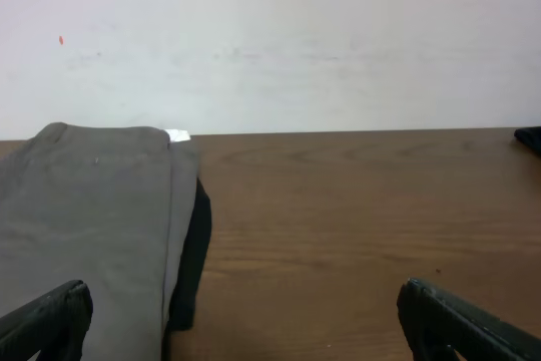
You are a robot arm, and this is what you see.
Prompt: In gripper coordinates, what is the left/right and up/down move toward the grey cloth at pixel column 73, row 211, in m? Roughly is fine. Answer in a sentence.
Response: Aligning the claw with the grey cloth at pixel column 73, row 211 in the tool frame takes 0.18 m to the left and 0.11 m down.

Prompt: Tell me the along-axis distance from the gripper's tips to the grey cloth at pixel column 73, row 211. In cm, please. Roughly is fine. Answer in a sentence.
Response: Measured along the approach axis, the fingertips are short of the grey cloth at pixel column 73, row 211 by 23 cm.

